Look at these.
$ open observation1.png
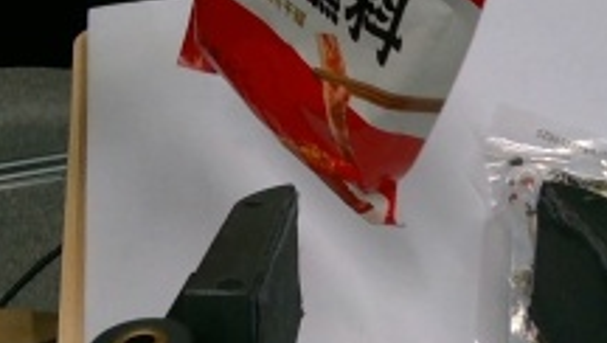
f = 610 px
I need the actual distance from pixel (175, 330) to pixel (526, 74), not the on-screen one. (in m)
0.374 m.
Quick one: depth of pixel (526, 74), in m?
0.396 m.
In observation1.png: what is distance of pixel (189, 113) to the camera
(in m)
0.382 m.
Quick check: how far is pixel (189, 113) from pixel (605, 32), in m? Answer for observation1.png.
0.303 m.
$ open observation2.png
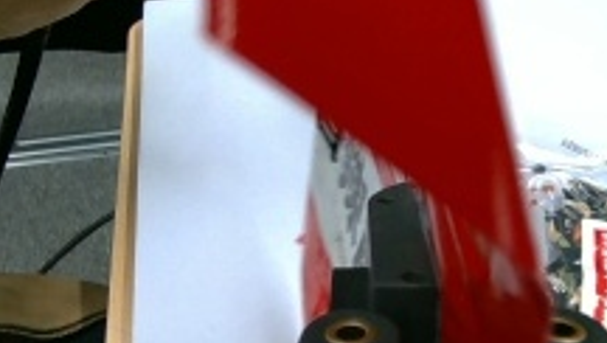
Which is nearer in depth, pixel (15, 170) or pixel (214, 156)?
Pixel (214, 156).
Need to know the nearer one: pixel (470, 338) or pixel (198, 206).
Pixel (470, 338).
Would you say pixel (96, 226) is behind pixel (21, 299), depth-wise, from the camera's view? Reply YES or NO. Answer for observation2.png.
YES.
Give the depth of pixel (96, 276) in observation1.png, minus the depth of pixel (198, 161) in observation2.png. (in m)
-0.076 m.
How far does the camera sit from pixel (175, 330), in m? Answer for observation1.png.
0.070 m.
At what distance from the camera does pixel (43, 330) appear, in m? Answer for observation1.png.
0.407 m.
